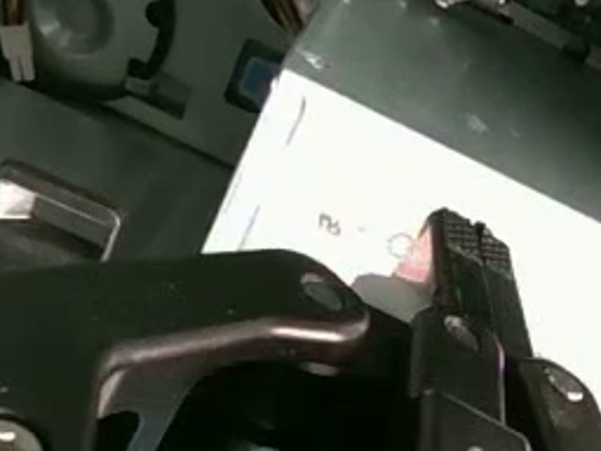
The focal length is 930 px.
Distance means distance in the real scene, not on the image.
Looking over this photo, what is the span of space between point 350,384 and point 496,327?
0.101 ft

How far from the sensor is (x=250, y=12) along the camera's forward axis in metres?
0.35

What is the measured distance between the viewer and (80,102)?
37.5 centimetres

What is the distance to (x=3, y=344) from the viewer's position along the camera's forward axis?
0.08m

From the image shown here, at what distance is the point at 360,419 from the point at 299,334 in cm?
1.6

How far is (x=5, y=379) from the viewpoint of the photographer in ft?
0.26

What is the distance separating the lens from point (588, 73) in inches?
12.37

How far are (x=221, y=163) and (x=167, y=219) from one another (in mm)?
60

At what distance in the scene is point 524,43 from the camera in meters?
0.31

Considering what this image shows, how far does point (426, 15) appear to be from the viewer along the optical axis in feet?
0.95

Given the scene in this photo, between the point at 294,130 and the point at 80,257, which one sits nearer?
the point at 294,130

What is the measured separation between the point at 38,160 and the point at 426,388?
0.25m

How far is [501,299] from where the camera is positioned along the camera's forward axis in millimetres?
143

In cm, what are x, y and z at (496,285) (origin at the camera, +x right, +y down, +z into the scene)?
(3.2, 1.0, 14.7)

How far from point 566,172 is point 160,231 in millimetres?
140

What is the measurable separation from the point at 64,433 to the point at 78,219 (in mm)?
157

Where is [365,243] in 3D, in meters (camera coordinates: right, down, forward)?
(0.015, 0.004, 0.216)

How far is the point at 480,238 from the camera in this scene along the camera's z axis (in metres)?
0.16

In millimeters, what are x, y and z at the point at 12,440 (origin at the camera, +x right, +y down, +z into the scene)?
(-22, 17, 74)
